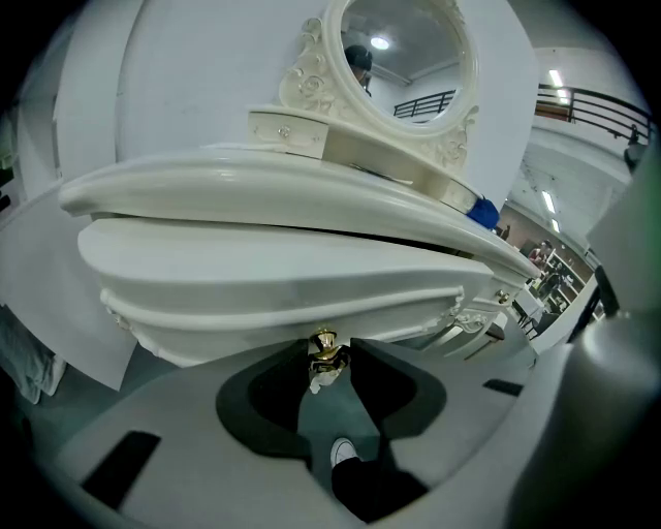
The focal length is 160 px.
Would you say the point at (284,175) is behind the point at (345,360), depth-wise, from the camera's view?
no
Distance of the point at (451,223) from camera < 270 millimeters?
yes
From where the camera is, is the point at (228,196) the more distant one compared to the point at (404,211)?
no
Work out how far the point at (196,203) is from the camera's viewpoint. Tell me briefly.
Looks like 68 millimeters.
